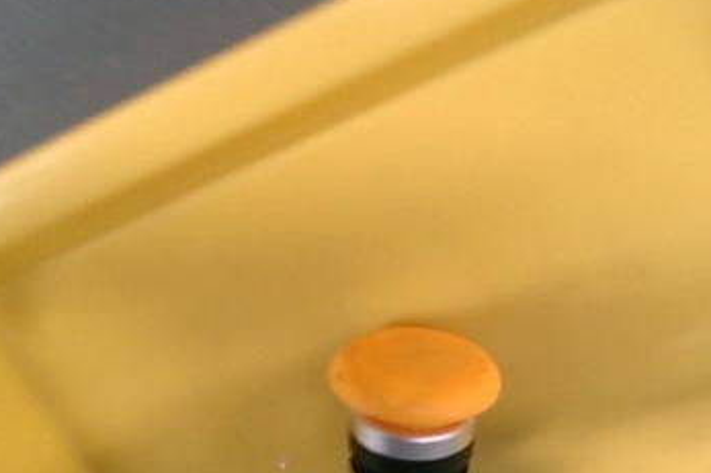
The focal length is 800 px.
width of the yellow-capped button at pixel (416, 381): 3.7cm
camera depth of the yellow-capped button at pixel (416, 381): 17.2cm
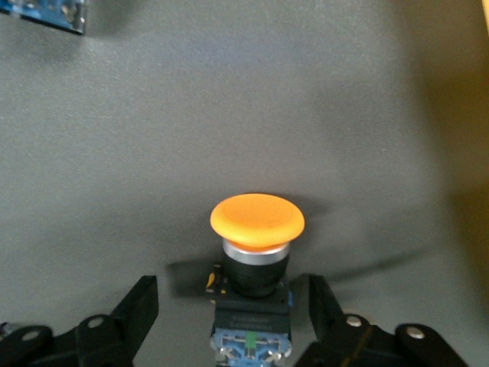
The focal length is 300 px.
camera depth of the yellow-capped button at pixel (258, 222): 11.9cm
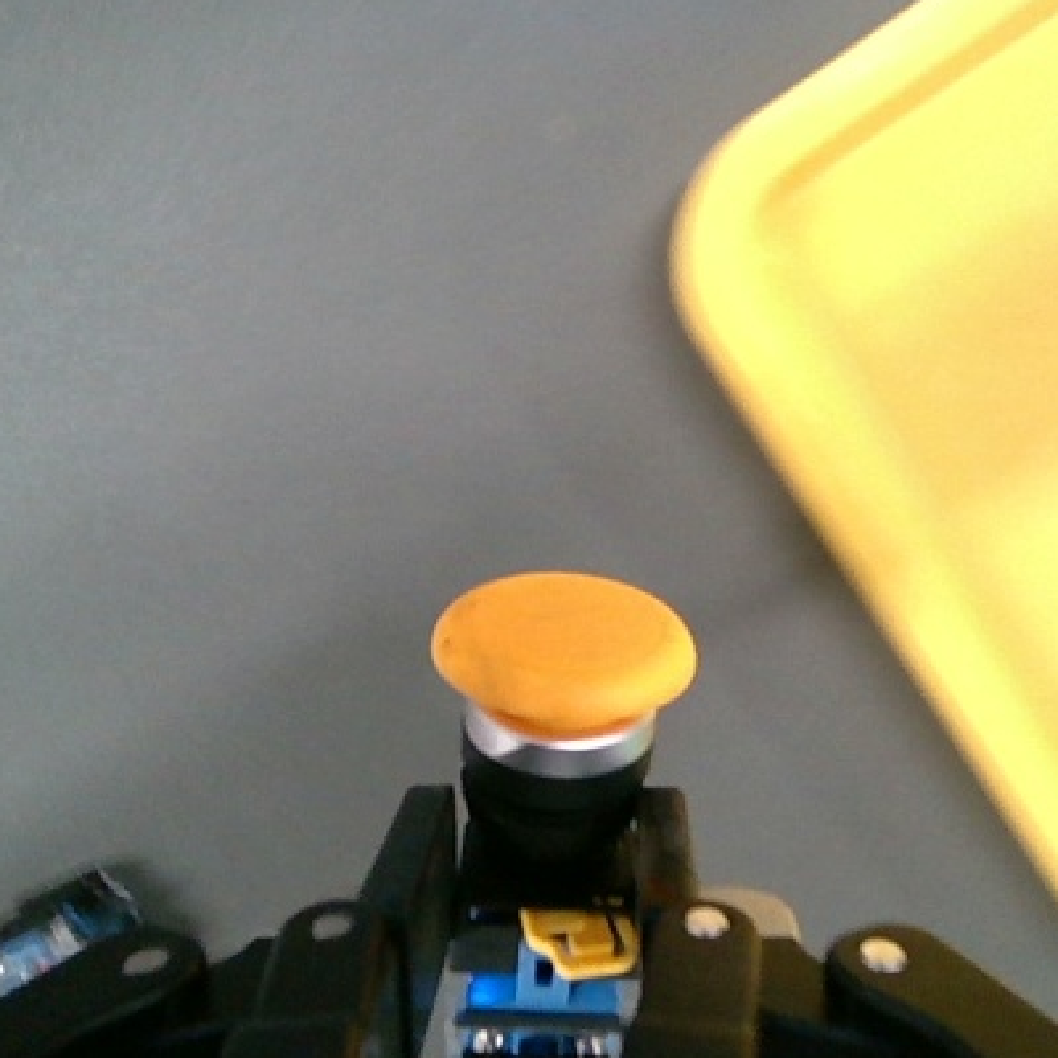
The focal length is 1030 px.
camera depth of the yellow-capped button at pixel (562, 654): 14.7cm
